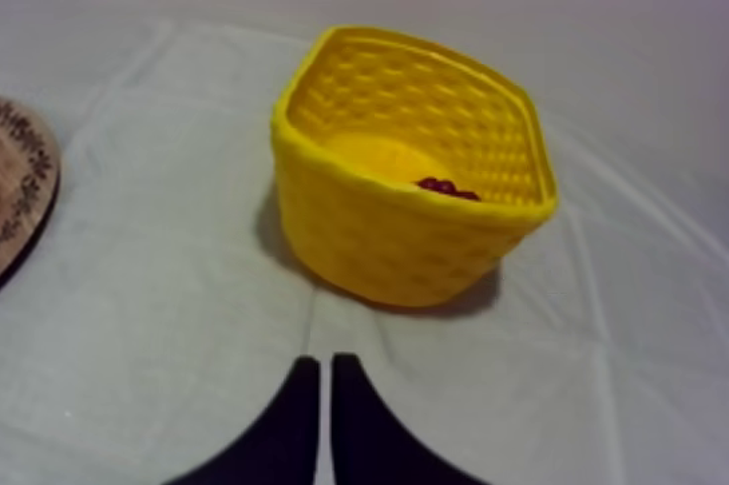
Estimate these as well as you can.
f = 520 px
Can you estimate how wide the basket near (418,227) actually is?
16.2 centimetres
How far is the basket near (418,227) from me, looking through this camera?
27.5 centimetres
